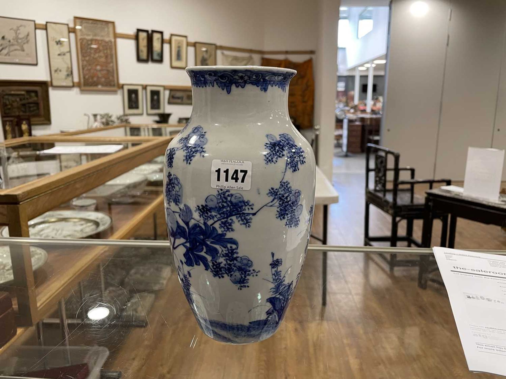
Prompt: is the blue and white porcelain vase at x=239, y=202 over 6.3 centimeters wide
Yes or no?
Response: yes

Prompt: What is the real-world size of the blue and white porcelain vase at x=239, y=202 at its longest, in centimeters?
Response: Probably 25.0 centimeters.

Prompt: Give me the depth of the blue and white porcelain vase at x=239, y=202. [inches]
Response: It's roughly 20.3 inches from the lens.

